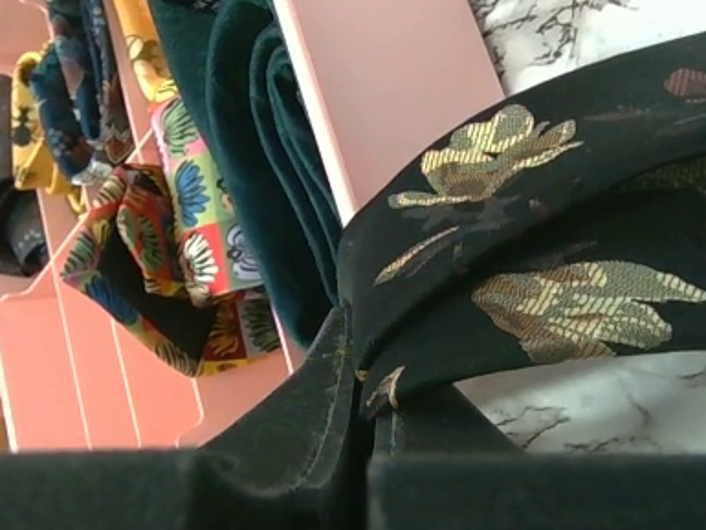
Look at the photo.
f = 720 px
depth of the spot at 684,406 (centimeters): 18
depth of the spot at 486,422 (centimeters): 9
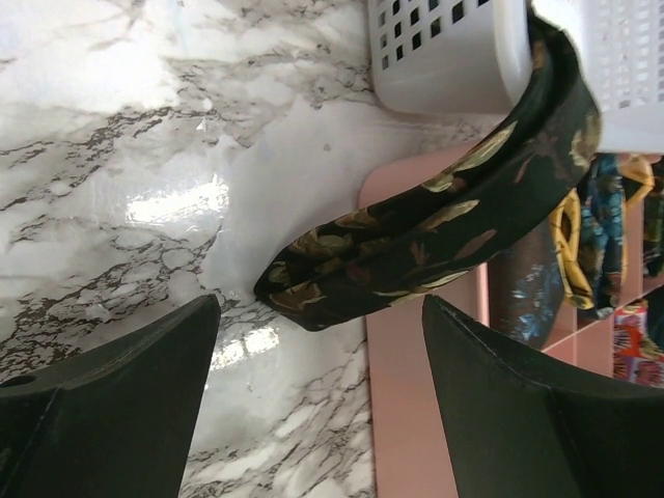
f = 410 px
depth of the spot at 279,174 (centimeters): 20
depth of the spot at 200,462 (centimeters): 18
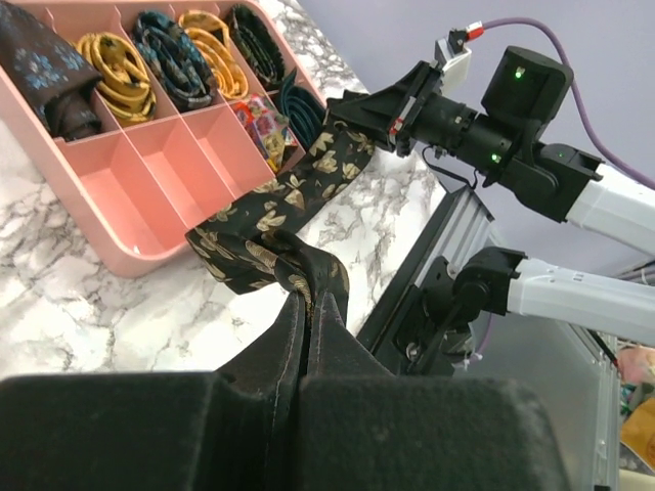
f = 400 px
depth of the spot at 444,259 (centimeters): 67
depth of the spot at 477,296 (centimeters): 50
